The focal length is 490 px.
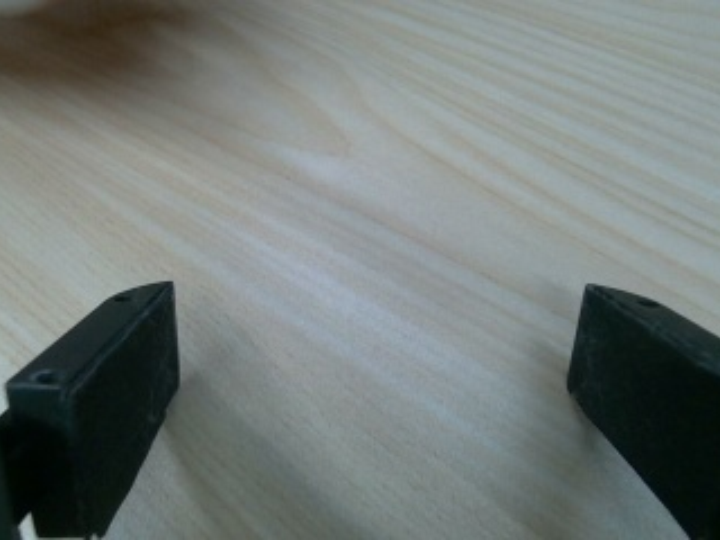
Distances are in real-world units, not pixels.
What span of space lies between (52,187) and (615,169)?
5.92 inches

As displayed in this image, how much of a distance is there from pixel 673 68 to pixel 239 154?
133 millimetres

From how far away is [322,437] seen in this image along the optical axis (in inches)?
3.87

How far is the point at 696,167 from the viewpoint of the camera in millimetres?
137

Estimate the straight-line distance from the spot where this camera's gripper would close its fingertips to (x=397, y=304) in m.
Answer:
0.008

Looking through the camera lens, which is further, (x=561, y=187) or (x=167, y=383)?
(x=561, y=187)

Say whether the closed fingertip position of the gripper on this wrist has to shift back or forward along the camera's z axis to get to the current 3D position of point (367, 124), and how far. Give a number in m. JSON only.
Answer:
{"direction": "forward", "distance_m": 0.027}

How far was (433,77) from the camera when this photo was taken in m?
0.149

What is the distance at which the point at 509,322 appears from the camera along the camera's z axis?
11.3 centimetres

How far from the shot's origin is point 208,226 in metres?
0.121

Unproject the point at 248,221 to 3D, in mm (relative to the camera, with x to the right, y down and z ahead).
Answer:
(-28, -12, 122)

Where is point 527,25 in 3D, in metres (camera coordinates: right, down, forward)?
(0.054, -0.079, 0.162)

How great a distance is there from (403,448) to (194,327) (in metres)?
0.052

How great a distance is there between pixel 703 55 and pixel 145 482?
0.194 m

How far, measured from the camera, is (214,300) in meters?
0.111

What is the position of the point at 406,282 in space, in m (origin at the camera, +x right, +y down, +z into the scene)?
(0.011, 0.003, 0.116)

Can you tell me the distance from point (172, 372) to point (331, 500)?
0.040 m

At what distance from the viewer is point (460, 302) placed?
0.375ft

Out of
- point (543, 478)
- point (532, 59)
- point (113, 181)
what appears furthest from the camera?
point (532, 59)

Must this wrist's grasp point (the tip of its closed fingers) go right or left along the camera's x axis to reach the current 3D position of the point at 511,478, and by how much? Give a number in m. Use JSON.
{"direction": "right", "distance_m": 0.029}

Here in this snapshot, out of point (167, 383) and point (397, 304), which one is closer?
point (167, 383)

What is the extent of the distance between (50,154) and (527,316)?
0.132 m

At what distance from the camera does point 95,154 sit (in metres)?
0.130

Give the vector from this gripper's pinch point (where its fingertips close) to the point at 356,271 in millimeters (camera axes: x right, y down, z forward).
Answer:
(-2, -6, 4)

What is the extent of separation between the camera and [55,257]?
4.51 inches

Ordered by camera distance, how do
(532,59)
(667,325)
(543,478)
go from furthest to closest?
(532,59)
(543,478)
(667,325)

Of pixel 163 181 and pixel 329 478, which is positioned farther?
pixel 163 181
